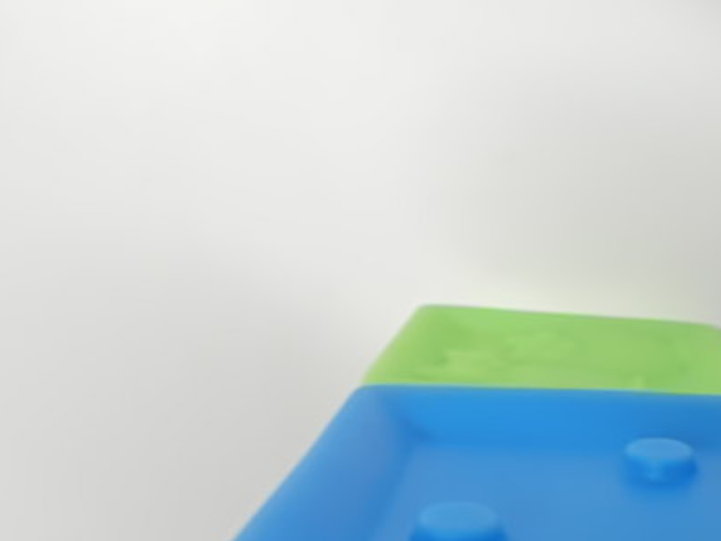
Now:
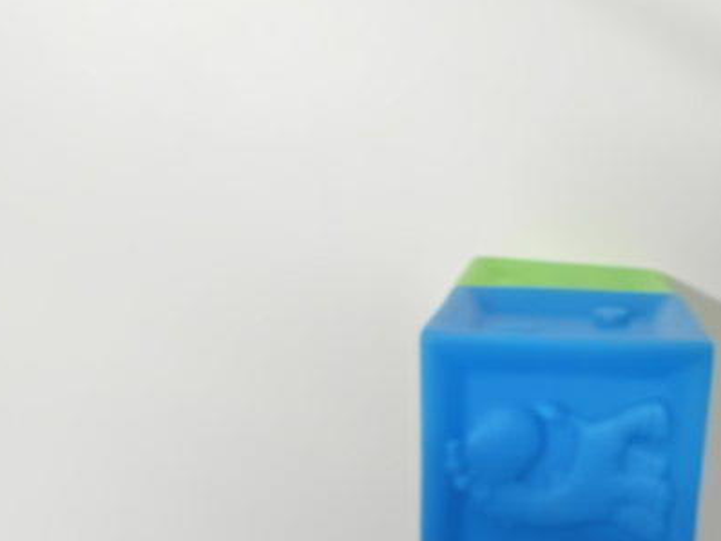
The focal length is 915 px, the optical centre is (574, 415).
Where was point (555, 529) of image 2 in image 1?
out of view
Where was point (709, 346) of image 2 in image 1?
out of view
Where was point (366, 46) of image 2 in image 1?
out of view
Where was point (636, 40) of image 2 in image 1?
out of view
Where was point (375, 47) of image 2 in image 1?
out of view
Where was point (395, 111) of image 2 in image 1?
[283, 65]
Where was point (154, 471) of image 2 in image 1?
out of view
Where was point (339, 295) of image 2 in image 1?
[203, 367]
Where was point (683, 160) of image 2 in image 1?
out of view
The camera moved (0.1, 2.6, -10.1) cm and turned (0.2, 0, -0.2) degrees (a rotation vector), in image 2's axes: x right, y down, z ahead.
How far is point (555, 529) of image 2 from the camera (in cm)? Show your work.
Match in image 1: out of view, so can't triangulate
Estimated depth ≈ 17.8 cm
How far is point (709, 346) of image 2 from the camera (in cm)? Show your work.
Match in image 1: out of view, so can't triangulate
Estimated depth ≈ 16.7 cm
